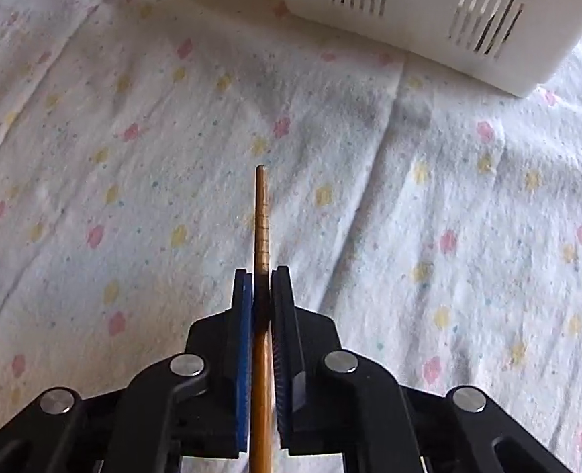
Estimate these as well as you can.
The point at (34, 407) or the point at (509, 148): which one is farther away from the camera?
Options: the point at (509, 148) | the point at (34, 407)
the point at (509, 148)
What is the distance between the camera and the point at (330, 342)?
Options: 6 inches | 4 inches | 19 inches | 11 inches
4 inches
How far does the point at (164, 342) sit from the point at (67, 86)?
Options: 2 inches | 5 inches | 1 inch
5 inches
